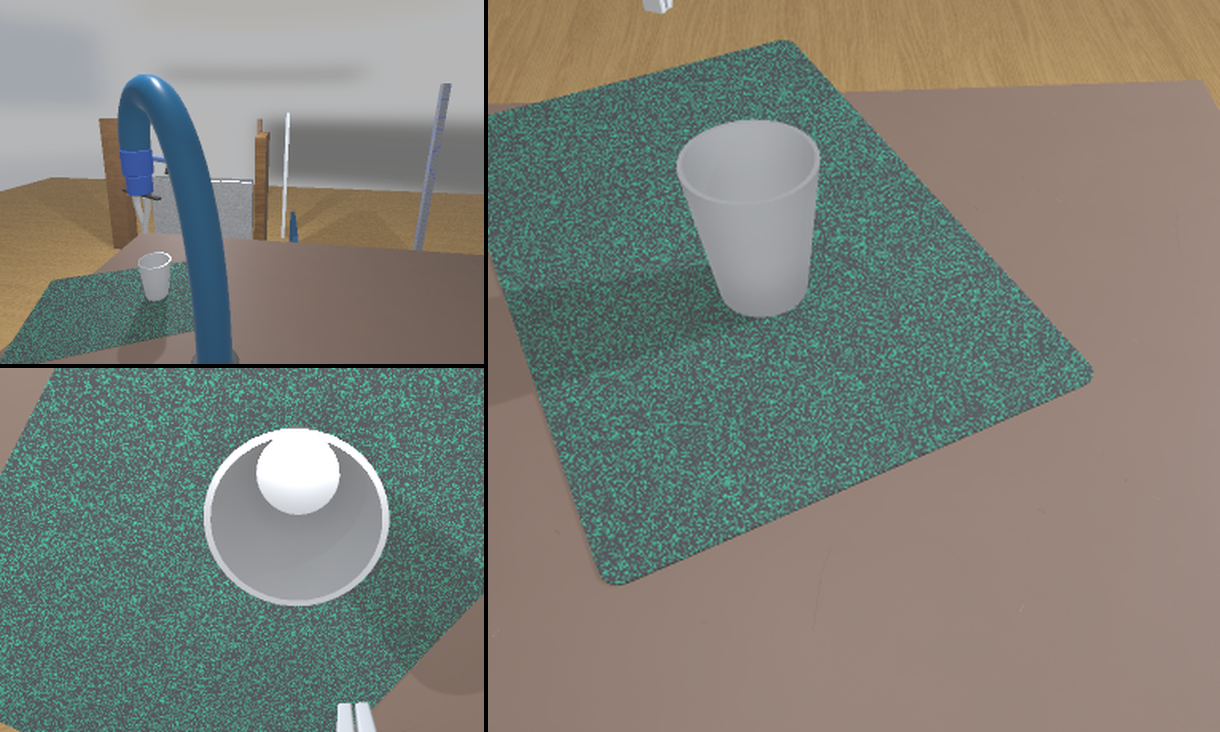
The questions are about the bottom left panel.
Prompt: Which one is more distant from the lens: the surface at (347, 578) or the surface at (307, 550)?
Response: The surface at (307, 550)

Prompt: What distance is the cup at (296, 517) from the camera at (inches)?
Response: Around 12.3 inches

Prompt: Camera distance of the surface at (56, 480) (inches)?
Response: Around 13.0 inches

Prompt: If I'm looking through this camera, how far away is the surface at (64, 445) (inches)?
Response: Around 12.6 inches

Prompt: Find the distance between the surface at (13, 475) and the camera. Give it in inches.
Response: Around 13.1 inches

